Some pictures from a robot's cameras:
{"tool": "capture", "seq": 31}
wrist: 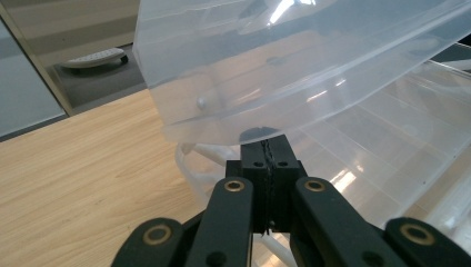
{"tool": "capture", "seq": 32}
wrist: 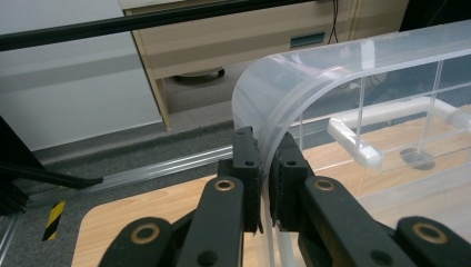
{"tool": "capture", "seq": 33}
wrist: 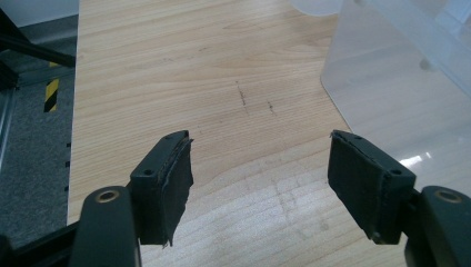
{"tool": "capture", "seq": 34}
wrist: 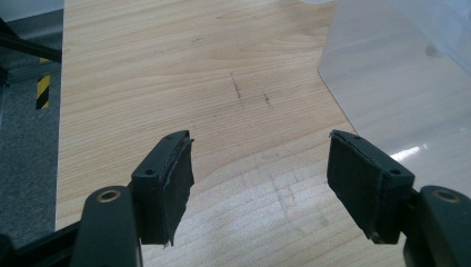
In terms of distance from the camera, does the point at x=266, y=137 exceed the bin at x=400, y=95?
Yes.
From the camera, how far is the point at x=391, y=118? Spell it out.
Fifteen centimetres.
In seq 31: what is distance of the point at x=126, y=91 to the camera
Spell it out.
One hundred fifty-five centimetres.
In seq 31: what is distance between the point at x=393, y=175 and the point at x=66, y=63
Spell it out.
Two hundred centimetres.
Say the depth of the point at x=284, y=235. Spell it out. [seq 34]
Fifteen centimetres.
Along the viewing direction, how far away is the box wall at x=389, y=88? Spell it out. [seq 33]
Fourteen centimetres.
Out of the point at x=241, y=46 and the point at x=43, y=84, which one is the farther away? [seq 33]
The point at x=43, y=84.
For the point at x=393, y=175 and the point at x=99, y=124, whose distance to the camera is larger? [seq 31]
The point at x=99, y=124.
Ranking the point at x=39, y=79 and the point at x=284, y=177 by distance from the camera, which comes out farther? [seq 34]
The point at x=39, y=79.
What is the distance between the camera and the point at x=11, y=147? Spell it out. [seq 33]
Ninety-one centimetres.
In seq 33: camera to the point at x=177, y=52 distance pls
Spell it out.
Twenty-five centimetres.
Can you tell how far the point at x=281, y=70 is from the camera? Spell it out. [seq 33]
Twenty-three centimetres.
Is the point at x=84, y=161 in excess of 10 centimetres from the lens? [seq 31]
Yes.
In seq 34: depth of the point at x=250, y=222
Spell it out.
Fifteen centimetres.
